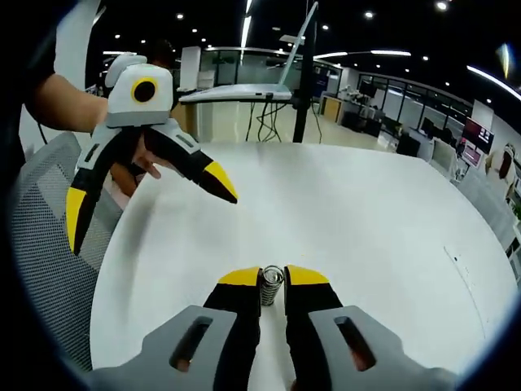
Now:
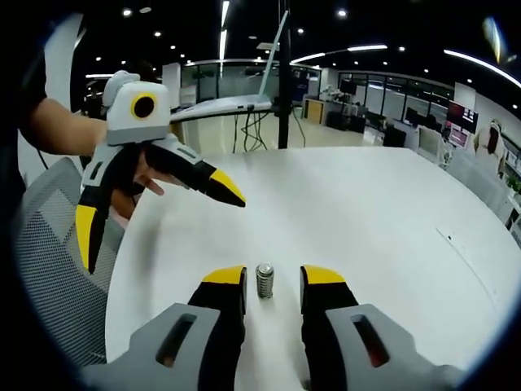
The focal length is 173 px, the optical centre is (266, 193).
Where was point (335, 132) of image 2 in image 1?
[350, 132]
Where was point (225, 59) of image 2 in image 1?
[247, 47]
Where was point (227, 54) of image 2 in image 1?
[249, 42]
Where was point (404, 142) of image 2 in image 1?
[417, 152]
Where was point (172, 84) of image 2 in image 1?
[191, 67]
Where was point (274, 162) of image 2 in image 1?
[287, 155]
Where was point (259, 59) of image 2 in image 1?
[280, 50]
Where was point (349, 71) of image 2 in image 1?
[370, 73]
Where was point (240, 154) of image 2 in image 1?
[253, 143]
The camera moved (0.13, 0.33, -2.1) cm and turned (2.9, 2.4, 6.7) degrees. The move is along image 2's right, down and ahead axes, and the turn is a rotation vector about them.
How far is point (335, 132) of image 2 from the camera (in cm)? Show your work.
Match in image 1: (350, 132)
Lens distortion: too large to triangulate
Estimated depth: about 409.2 cm
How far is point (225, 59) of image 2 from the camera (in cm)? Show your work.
Match in image 1: (247, 47)
Lens distortion: too large to triangulate
Estimated depth: about 414.3 cm
